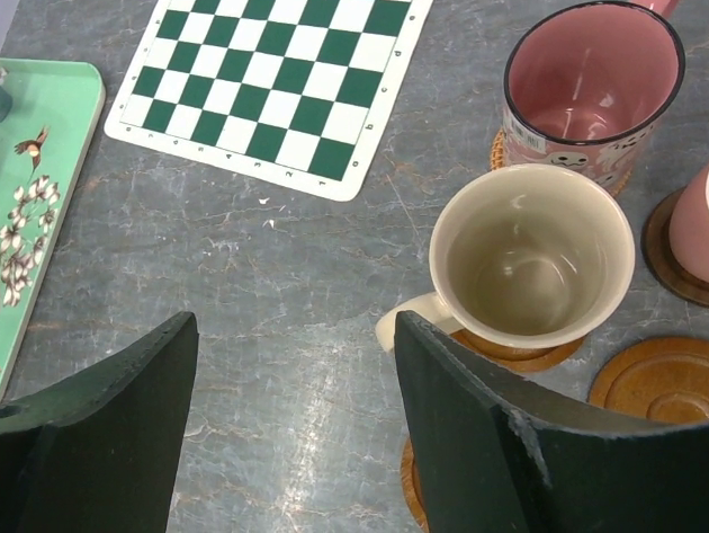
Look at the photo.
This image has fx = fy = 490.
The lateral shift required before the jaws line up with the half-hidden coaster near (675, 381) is 247 mm to the right.
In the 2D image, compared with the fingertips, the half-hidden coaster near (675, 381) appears lower.
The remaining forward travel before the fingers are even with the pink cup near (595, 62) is 207 mm.
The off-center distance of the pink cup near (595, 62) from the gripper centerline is 185 mm to the right.
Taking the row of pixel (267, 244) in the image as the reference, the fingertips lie below it.
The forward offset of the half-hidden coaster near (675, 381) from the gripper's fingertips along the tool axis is 59 mm.
